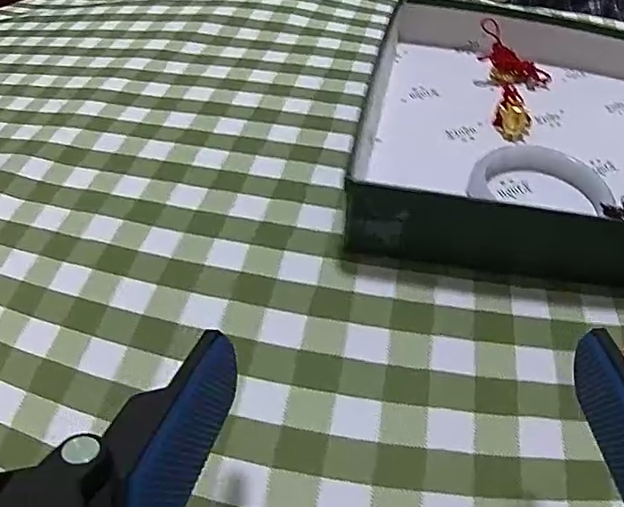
Depth of the spot at (x=372, y=492) from the viewer? Answer: 146 mm.
Depth of the spot at (x=326, y=248) from the viewer? Answer: 216 mm.
Depth of the spot at (x=223, y=279) from the viewer? Answer: 204 mm.
Depth of the spot at (x=143, y=39) from the viewer? Answer: 357 mm.
Depth of the spot at (x=456, y=348) from the viewer? Answer: 182 mm.
Depth of the spot at (x=79, y=40) from the viewer? Answer: 363 mm.
What's the depth of the spot at (x=436, y=285) in this frame? Answer: 202 mm.
Can you estimate how far the spot at (x=456, y=348) is from the spot at (x=326, y=248)? Answer: 65 mm.
